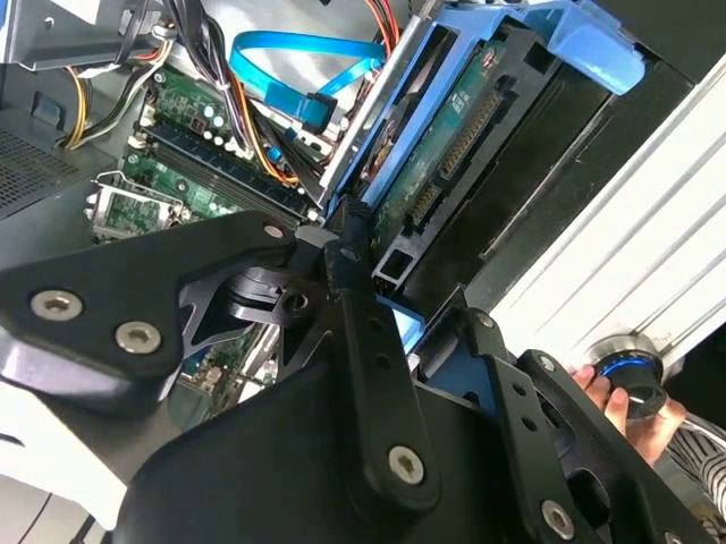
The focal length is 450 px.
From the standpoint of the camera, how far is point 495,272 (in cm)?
21.2

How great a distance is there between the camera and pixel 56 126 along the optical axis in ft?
1.198

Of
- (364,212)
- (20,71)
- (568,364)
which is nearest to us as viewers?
(364,212)

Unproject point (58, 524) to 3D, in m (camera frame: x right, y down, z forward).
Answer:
(-0.856, 0.721, 1.260)

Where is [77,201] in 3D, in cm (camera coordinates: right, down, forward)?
(-21.9, -5.3, 34.5)

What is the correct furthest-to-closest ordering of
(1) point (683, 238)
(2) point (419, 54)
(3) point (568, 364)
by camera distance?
(3) point (568, 364) → (1) point (683, 238) → (2) point (419, 54)

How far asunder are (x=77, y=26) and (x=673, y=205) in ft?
1.420

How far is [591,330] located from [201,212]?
1.240 feet

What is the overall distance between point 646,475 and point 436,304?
0.216 ft

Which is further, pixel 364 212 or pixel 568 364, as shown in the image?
pixel 568 364

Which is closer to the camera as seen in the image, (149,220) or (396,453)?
(396,453)

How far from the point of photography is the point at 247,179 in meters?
0.348

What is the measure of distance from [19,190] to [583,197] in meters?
0.336

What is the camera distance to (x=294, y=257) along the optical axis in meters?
0.110

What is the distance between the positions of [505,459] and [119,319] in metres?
0.065

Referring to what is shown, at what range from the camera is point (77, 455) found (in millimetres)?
61

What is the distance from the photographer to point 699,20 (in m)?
0.158

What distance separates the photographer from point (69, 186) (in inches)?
12.69

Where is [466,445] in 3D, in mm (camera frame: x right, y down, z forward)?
(19, 31, 80)

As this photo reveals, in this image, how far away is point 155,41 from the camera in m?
0.300

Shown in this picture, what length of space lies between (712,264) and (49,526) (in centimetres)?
162.6

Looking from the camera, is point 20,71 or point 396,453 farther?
point 20,71

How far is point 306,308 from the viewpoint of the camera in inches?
4.27
